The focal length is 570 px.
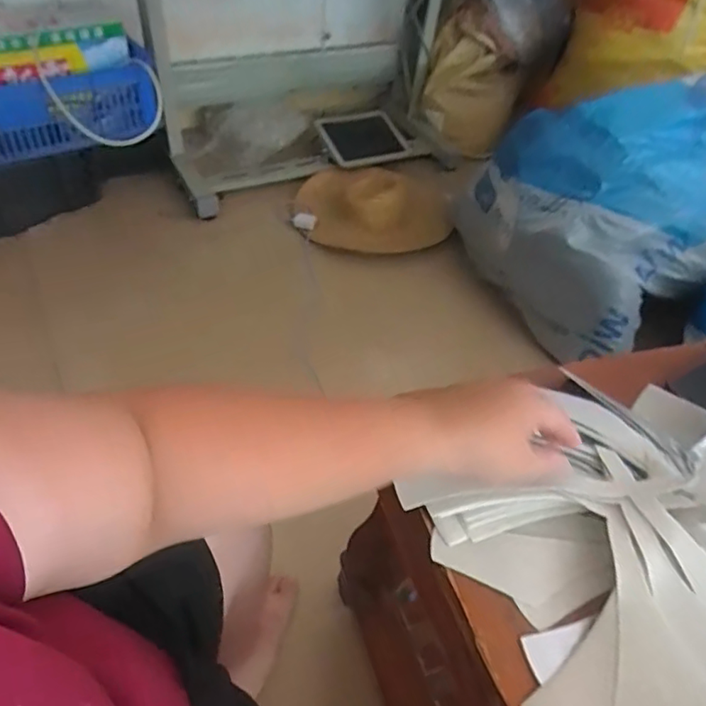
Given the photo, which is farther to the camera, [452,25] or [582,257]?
[452,25]

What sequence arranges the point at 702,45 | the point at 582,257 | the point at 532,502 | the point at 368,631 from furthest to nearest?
the point at 702,45
the point at 582,257
the point at 368,631
the point at 532,502

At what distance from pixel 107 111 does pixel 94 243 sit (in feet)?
1.020

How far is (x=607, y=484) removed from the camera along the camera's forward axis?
17.36 inches

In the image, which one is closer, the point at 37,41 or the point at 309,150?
the point at 37,41

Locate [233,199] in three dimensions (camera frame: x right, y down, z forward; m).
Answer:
(-0.318, -0.405, 1.503)

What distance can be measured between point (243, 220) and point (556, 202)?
2.577 feet

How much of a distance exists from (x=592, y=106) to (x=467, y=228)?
1.126 feet

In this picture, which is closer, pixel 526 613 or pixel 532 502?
pixel 526 613

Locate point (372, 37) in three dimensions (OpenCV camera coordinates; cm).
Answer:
(6.1, -100.0, 184.8)

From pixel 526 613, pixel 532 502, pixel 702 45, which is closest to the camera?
pixel 526 613

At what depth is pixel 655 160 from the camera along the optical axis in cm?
106.7

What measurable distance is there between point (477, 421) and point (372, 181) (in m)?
1.289

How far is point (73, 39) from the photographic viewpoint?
3.885 feet

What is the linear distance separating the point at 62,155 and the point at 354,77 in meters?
1.022

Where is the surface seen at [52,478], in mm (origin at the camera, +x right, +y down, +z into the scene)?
(-143, 60, 262)

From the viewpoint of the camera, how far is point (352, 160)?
1644 millimetres

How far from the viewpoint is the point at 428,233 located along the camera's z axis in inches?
56.60

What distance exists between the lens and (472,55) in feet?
5.530

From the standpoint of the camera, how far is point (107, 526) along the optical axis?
0.296 meters

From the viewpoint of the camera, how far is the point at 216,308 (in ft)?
5.035

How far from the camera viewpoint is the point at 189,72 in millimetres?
1598

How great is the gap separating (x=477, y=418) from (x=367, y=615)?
520mm
